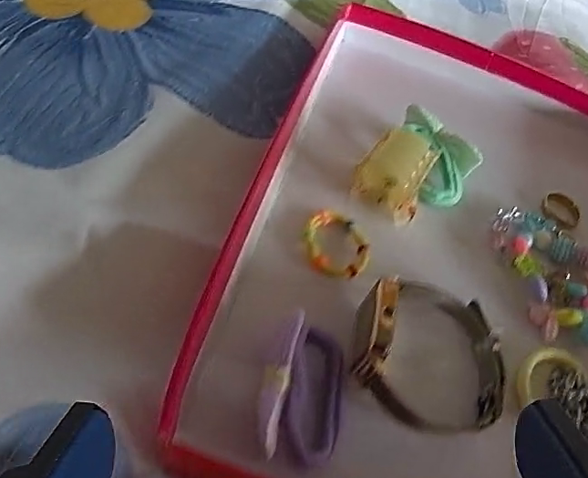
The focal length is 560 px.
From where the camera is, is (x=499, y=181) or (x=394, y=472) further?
(x=499, y=181)

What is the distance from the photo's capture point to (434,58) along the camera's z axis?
0.34 m

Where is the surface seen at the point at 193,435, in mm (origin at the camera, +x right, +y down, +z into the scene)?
(-31, 60, 163)

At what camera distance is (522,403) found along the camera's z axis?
19.4 cm

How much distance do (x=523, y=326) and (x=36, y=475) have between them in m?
0.20

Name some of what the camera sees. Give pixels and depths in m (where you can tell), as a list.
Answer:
- red-rimmed box (222, 274): 0.184 m
- gold watch (425, 351): 0.204 m
- beaded bracelet (557, 274)
- purple hair tie (302, 401)
- small beaded ring (335, 246)

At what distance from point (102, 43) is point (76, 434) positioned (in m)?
0.23

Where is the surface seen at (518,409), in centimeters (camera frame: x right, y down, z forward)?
(8.5, 6.4, 19.4)

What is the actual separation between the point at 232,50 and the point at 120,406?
0.20 metres

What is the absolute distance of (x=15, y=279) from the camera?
17.5cm

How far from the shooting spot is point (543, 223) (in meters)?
0.27

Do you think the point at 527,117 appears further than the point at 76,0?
Yes

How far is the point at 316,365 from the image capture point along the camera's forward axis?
183 millimetres

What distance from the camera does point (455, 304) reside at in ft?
0.70

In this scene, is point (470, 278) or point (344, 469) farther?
point (470, 278)

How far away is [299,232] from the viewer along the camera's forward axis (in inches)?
9.02

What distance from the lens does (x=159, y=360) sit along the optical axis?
0.17m

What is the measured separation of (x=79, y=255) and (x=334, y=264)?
0.10 metres
